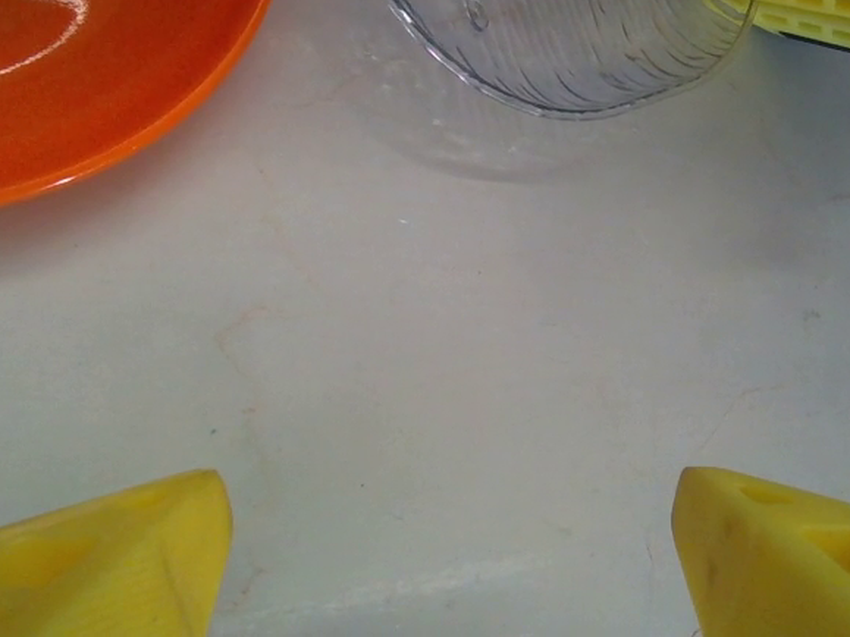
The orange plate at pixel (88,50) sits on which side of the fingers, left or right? That's left.
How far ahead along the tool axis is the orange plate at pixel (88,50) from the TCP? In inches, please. Roughly 2.0 inches.
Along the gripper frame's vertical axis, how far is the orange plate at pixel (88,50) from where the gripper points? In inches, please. It's 2.5 inches up in the gripper's frame.
